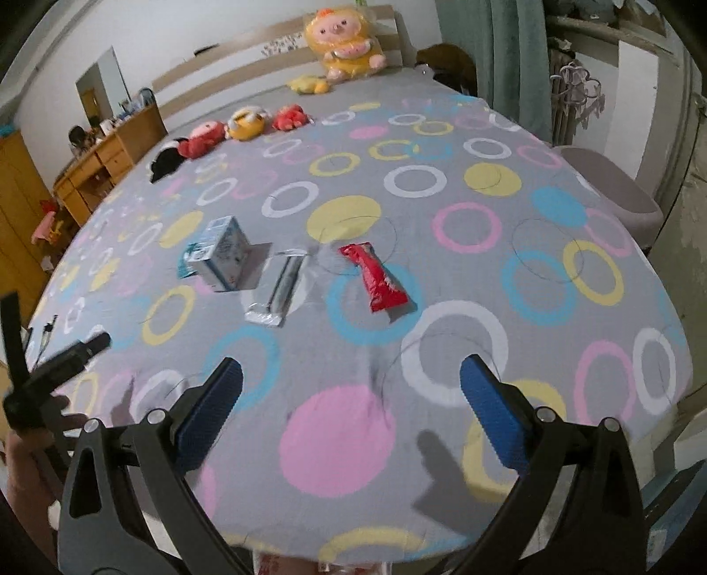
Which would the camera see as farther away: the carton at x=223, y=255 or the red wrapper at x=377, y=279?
the carton
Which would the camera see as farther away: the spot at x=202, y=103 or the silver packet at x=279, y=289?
the spot at x=202, y=103
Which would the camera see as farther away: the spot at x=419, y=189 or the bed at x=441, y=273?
the spot at x=419, y=189
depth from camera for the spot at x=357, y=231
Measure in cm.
36 centimetres
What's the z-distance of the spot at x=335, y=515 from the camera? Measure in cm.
16 centimetres
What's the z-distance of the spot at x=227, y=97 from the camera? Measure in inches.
55 inches
